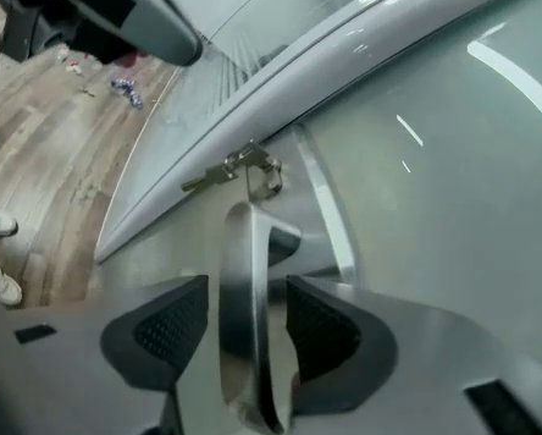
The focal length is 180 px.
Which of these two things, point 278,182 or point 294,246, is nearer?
point 294,246

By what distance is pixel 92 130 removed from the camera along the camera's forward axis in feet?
2.633

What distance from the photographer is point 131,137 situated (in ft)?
3.472

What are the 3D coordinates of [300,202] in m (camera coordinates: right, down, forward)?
(0.024, -0.012, 0.145)

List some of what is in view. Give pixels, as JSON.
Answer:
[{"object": "lever handle", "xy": [242, 244]}, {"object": "key", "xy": [238, 169]}]

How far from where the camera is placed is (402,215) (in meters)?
0.113

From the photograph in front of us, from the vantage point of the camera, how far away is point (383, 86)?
0.440ft

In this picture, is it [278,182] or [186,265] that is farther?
[186,265]

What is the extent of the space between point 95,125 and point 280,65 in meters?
1.482

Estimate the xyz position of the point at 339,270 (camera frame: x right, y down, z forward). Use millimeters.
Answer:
(44, 34, 116)

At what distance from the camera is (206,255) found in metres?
0.208

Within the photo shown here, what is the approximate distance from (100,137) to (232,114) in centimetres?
135.7

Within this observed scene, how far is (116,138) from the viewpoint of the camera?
0.953 m

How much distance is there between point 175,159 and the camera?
25.2 cm

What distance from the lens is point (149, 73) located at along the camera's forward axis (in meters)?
1.410

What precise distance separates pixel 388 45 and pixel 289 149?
0.136 meters

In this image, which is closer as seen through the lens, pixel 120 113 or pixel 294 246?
pixel 294 246
